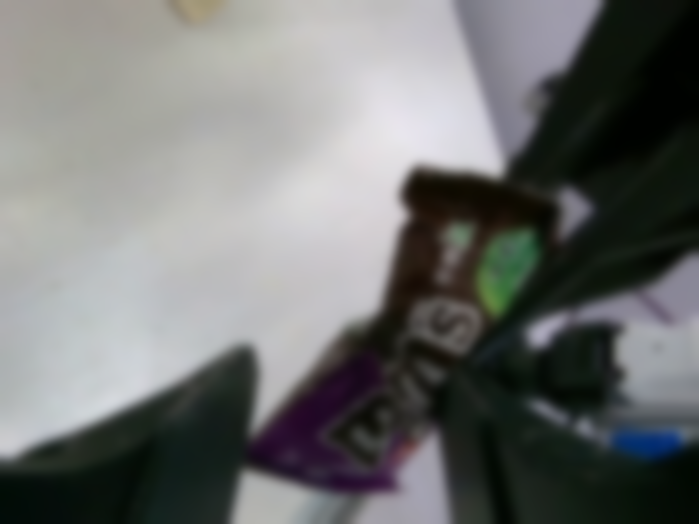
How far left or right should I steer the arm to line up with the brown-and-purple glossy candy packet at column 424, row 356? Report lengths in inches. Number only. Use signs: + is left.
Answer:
-0.8
